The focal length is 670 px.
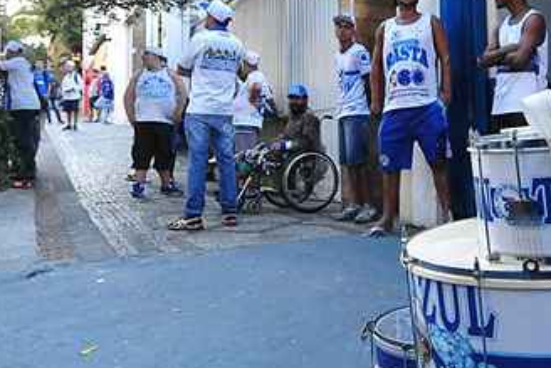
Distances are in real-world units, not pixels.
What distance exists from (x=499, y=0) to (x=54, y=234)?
395 centimetres

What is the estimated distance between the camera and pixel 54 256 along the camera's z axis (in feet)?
16.2

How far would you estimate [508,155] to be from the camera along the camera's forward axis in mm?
1257

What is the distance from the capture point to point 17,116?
908cm

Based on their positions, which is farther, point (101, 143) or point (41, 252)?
point (101, 143)

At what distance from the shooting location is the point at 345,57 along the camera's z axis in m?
5.61

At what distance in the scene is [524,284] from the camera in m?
1.19

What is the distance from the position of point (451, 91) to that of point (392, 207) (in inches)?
36.9

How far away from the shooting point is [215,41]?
5417mm

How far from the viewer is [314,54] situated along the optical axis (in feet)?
25.1

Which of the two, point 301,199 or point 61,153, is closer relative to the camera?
point 301,199

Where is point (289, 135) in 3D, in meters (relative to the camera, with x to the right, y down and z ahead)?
(0.16, -0.50, 6.80)

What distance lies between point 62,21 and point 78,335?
1033cm

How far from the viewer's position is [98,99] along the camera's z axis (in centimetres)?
2318

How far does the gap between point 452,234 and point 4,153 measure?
8239 mm

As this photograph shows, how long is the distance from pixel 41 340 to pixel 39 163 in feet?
29.2

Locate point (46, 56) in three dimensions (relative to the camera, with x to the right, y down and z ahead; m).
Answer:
(-9.97, -5.84, 31.93)

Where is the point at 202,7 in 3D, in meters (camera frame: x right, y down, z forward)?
(-0.65, -1.62, 6.21)

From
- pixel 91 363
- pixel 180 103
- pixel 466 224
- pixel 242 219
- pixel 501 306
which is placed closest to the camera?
pixel 501 306

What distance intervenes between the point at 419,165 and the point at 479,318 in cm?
372

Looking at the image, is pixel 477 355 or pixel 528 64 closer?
pixel 477 355

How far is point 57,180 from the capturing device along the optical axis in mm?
9513

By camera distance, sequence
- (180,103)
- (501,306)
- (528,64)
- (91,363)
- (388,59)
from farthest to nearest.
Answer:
1. (180,103)
2. (388,59)
3. (528,64)
4. (91,363)
5. (501,306)
